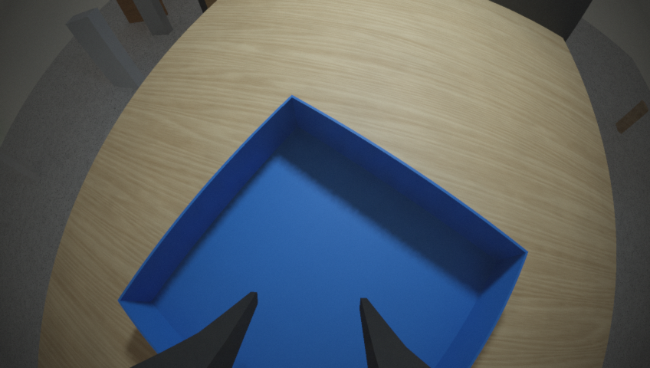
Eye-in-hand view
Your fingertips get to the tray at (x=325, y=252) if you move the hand 0.9 centimeters to the right, 0.6 centimeters up and 6.5 centimeters forward.
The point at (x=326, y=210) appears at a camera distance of 22.3 centimeters.
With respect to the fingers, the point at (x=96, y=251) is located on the left.
